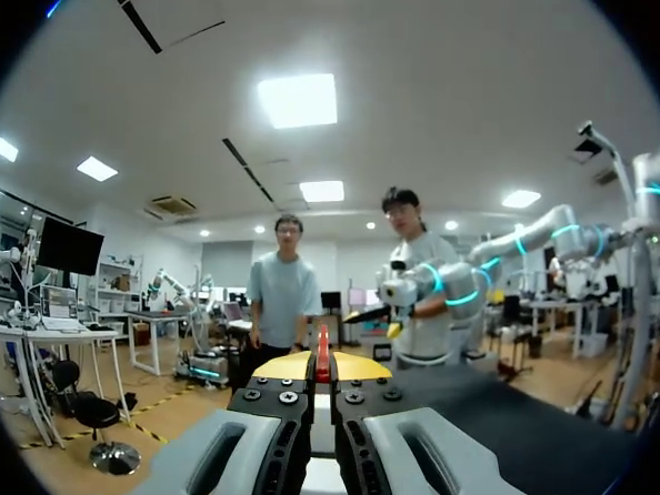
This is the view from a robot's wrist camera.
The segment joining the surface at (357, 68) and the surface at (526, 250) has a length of 160cm.
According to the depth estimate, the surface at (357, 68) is 136cm from the camera.
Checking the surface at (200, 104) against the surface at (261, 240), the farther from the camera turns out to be the surface at (261, 240).
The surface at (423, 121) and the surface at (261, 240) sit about 453cm from each other.
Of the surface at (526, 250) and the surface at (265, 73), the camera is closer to the surface at (526, 250).
